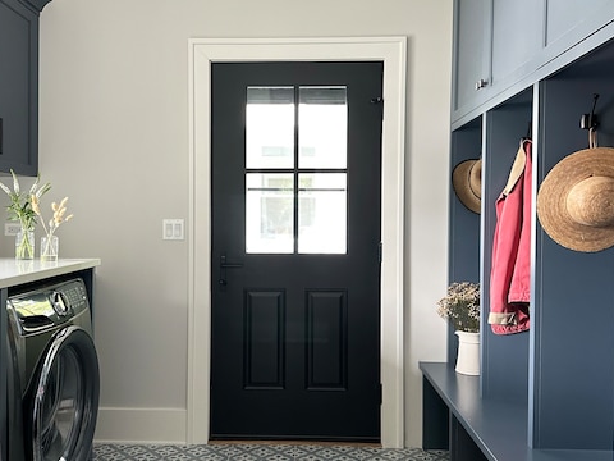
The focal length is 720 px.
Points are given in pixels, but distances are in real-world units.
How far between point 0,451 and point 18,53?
1947 mm

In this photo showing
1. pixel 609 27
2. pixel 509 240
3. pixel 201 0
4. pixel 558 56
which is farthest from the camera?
pixel 201 0

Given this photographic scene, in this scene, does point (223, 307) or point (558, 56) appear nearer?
point (558, 56)

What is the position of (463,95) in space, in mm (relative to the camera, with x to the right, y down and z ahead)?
(704, -606, 3270)

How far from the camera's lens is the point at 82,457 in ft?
9.20

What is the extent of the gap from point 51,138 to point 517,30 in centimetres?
226

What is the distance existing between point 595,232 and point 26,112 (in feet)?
8.52

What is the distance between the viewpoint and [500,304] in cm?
266

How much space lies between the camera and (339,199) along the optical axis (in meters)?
3.57

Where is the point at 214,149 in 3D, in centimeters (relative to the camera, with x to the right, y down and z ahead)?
(-46, -40, 356)

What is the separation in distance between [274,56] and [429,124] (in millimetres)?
817

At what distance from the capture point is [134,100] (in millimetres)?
3537

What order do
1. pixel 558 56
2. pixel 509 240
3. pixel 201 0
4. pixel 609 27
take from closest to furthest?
pixel 609 27 < pixel 558 56 < pixel 509 240 < pixel 201 0

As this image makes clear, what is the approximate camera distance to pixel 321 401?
358 cm

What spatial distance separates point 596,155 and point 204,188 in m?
1.93

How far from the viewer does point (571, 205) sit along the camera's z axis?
210 centimetres

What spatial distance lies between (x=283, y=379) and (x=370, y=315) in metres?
0.53

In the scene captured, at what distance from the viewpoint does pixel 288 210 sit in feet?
11.7

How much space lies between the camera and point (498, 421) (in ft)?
8.34

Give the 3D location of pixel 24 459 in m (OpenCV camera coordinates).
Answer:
(-0.88, 0.72, 2.25)

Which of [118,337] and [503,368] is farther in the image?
[118,337]

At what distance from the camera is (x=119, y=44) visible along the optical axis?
3.53 m

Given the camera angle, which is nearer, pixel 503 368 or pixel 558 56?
pixel 558 56
